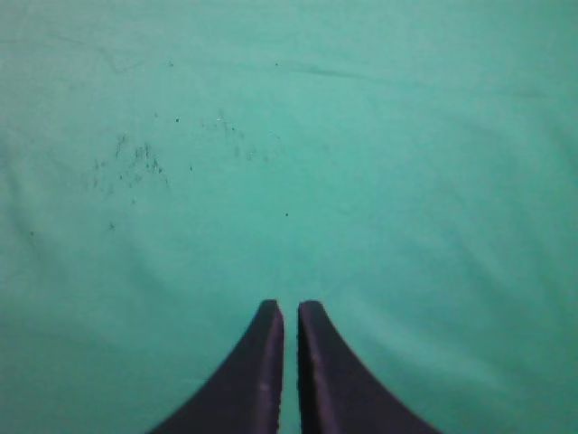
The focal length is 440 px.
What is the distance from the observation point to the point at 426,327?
27.9 centimetres

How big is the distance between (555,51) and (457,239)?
0.192 m

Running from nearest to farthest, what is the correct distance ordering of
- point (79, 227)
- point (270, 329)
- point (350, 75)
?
point (270, 329), point (79, 227), point (350, 75)

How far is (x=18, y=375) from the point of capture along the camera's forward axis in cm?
26.7

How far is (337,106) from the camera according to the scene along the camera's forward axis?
0.346 metres

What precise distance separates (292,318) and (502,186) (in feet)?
0.578

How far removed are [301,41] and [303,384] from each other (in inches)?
12.70

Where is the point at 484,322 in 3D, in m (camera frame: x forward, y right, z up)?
(0.281, 0.122, -0.076)

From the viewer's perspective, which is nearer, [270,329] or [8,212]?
[270,329]

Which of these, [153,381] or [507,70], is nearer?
[153,381]

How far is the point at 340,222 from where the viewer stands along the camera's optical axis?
307mm

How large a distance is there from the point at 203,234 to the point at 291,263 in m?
0.063

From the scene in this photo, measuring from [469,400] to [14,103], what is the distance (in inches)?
14.97

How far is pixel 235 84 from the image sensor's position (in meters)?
0.353

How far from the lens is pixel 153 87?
35.2cm

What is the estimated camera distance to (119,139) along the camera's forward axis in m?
0.332

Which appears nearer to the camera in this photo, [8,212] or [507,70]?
[8,212]

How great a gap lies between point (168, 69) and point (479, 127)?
24.7 cm

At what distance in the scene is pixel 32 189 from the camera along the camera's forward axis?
31.5 cm

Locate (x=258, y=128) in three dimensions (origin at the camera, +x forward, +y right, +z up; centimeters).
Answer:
(33.7, -2.5, 5.5)

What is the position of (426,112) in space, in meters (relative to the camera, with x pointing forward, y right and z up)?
(0.343, 0.105, 0.068)

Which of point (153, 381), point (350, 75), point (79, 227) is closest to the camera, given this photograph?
point (153, 381)

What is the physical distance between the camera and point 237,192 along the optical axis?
1.035 ft
